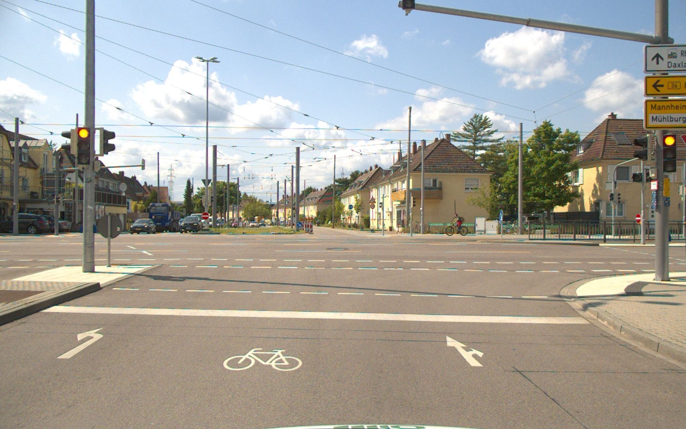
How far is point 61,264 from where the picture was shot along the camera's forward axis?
15353mm

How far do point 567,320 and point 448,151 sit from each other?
58108 mm

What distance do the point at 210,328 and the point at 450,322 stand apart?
11.0 ft

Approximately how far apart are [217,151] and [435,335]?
55.4 m

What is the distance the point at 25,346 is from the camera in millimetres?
6256

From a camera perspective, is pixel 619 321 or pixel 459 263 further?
pixel 459 263

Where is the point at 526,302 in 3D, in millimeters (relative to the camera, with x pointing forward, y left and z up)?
(10145, -3132, -1541)

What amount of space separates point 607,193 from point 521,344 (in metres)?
46.5

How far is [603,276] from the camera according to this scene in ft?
45.7

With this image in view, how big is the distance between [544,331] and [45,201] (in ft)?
195

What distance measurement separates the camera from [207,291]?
10.8 metres

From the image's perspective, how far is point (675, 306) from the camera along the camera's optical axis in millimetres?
9240

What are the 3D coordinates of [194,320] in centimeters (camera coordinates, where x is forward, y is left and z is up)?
(793, 212, -143)

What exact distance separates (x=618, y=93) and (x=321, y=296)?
328 inches

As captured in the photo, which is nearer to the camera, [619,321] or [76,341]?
[76,341]

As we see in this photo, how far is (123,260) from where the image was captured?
1658 cm

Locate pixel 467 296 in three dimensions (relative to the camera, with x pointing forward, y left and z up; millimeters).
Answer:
(10944, -2258, -1545)

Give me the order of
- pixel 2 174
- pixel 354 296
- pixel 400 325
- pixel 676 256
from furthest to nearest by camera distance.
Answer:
1. pixel 2 174
2. pixel 676 256
3. pixel 354 296
4. pixel 400 325

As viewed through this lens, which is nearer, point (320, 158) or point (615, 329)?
point (615, 329)

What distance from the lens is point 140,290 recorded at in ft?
34.7

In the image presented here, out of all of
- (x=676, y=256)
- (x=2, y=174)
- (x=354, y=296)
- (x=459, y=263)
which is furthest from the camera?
(x=2, y=174)

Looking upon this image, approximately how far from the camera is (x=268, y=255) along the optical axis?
18.2 m

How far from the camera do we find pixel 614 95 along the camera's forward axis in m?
13.2
